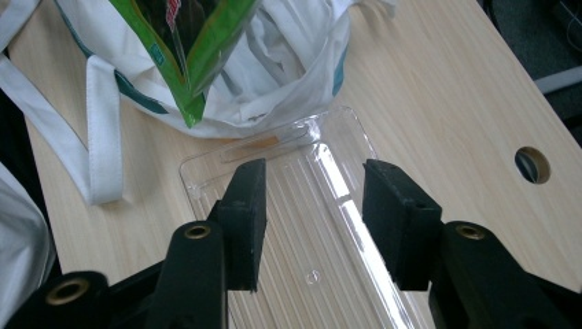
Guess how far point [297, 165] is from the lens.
32.2 cm or so.

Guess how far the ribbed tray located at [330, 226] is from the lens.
30.7 cm or so.

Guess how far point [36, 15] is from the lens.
33.0 cm or so.

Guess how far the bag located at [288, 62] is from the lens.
33.1 cm or so.

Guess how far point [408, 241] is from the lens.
7.3 cm or so.

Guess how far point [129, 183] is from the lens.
29.1 cm or so.

